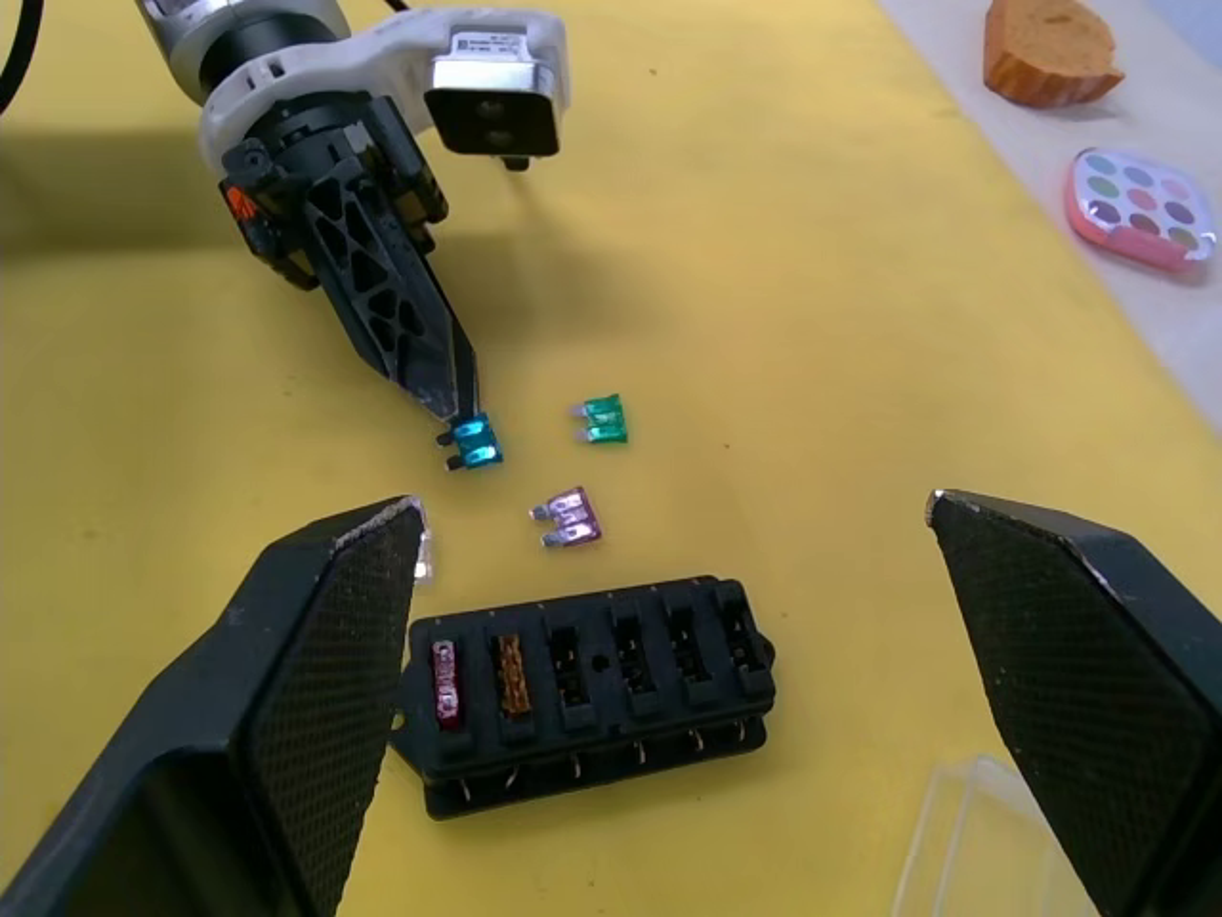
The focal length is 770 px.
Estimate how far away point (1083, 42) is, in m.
0.470
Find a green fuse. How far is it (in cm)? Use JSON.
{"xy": [600, 411], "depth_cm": 26.0}
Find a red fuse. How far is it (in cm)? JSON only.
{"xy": [443, 650], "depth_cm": 18.4}
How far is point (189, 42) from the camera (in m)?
0.227
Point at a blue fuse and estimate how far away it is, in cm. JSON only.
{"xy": [472, 438], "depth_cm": 23.8}
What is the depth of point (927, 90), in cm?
41.3
